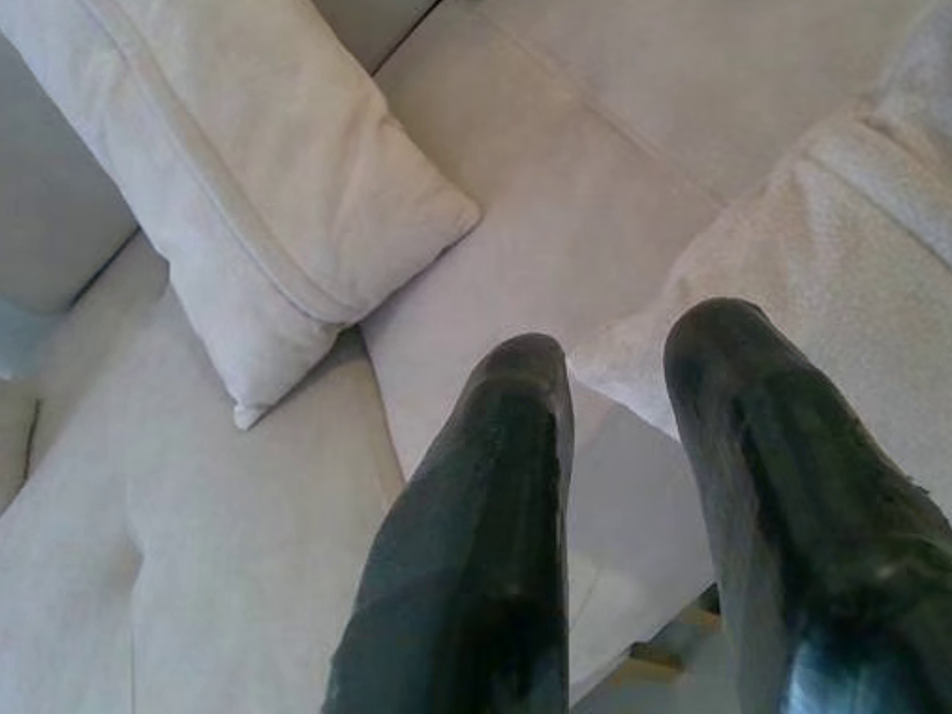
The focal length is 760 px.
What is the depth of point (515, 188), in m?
0.581
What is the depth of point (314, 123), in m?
0.596
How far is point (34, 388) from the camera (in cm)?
111.3
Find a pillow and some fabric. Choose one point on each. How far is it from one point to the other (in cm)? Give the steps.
Pillow: pixel (260, 160), depth ≈ 58.9 cm
Fabric: pixel (168, 568), depth ≈ 64.5 cm
Gap across the image ≈ 35.3 cm
Depth gap = 64.5 − 58.9 = 5.6 cm
Total distance = √(gap across the image² + depth gap²) = √(35.3² + 5.6²) = 35.7 cm
